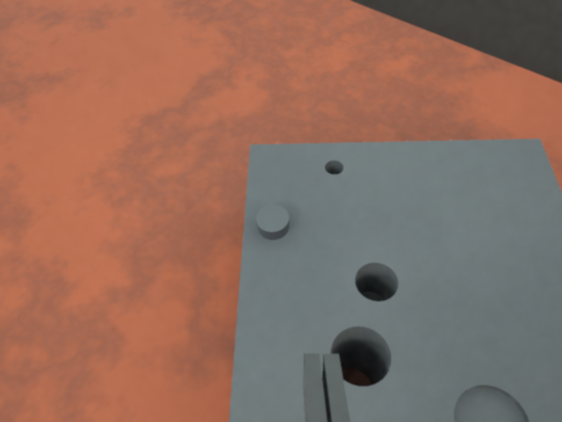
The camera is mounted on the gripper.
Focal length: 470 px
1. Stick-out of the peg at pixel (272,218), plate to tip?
7 millimeters.
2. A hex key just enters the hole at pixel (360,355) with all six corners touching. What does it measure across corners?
23 millimeters.
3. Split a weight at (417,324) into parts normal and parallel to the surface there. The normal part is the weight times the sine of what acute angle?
90°.
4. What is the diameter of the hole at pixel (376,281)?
18 millimeters.
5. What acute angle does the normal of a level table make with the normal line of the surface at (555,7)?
90°.
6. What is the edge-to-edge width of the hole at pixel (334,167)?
9 millimeters.
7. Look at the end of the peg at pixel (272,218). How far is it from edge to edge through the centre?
15 millimeters.
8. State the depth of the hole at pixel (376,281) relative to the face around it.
29 millimeters.
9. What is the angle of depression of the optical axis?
55°.
